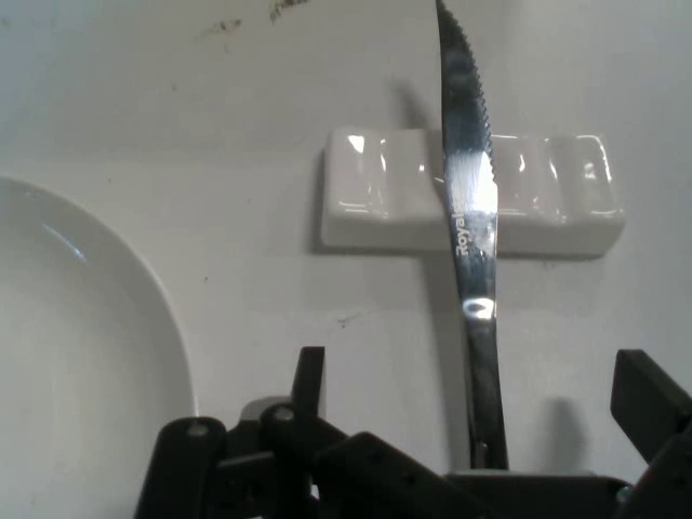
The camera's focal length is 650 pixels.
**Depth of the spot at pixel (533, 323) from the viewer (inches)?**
9.2 in.

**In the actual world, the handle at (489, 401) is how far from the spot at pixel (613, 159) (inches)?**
4.5 in.

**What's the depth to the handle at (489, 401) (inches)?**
8.3 in.

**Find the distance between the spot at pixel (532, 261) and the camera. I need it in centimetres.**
24.3 cm.

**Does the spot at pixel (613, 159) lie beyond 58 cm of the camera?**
Nope.

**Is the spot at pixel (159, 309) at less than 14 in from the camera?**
Yep.

